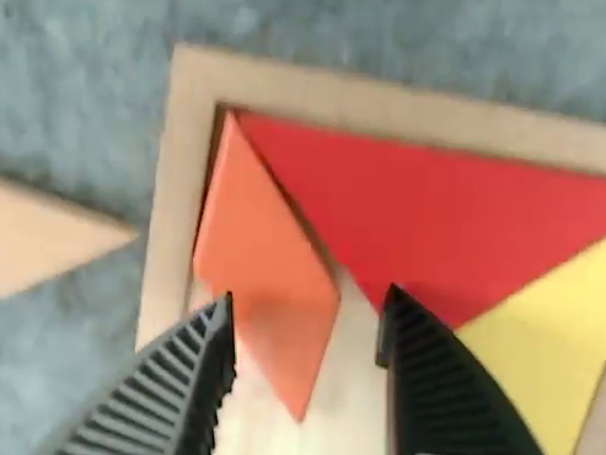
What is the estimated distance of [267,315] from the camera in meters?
0.133

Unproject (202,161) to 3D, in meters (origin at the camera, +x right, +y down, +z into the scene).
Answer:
(-0.023, -0.015, 0.126)

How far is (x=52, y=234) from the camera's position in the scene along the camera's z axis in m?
0.124

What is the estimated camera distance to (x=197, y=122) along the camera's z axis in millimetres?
123

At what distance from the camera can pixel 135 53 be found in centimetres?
12.4

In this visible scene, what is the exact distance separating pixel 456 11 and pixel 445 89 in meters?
0.017

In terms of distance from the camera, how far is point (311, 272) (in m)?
0.131

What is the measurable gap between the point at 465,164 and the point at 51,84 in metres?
0.095

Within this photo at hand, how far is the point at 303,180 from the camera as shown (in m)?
0.126

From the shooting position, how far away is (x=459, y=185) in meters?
0.128

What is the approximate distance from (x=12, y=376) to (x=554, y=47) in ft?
0.503

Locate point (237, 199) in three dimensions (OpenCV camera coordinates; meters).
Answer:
(-0.015, -0.006, 0.127)

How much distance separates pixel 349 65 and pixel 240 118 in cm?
2.8

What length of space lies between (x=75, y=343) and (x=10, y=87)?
63 mm

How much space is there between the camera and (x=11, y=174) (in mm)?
128

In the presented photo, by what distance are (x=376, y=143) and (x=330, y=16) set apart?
30 millimetres

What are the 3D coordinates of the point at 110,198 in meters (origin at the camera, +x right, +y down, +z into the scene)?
(-0.046, -0.007, 0.131)

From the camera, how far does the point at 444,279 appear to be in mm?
133
